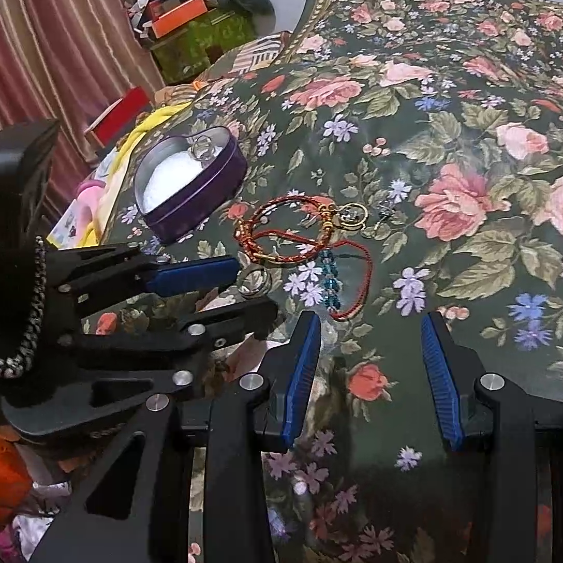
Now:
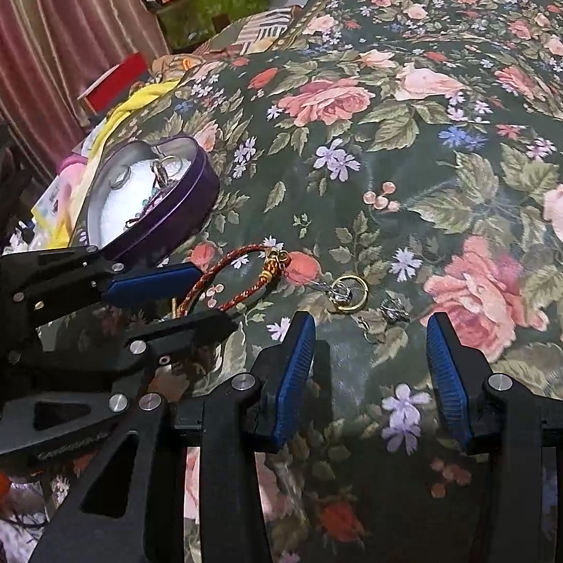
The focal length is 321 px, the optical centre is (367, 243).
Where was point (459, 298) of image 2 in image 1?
[442, 206]
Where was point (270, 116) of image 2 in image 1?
[284, 108]
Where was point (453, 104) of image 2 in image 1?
[424, 84]
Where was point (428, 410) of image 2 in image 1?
[428, 279]
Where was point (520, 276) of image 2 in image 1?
[486, 185]
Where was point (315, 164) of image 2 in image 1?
[324, 133]
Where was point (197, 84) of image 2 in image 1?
[214, 96]
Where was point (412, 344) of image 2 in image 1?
[410, 240]
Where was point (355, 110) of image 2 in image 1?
[350, 96]
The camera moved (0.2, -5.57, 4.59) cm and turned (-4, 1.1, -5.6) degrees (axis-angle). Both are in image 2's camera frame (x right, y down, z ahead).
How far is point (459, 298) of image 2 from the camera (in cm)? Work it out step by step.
Match in image 1: (442, 206)
Lens distortion: small
With the camera's turn undone = (442, 206) rotated by (4, -1.1, 5.6) degrees = (441, 191)
Parallax in y = 191 - 298 = -107 px
Pixels from centre = 191 - 243 = -52 px
Depth = (focal length * move down - pixels from centre * move ahead) / parallax = (321 * (-5.57) - (-52) * 4.59) / (-107) = (-1787.97 - (-238.68)) / (-107) = -1549.29 / (-107) = 14.5 cm
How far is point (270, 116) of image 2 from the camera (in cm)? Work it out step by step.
Match in image 1: (284, 108)
Lens distortion: too large to triangulate
Estimated depth: about 19.9 cm
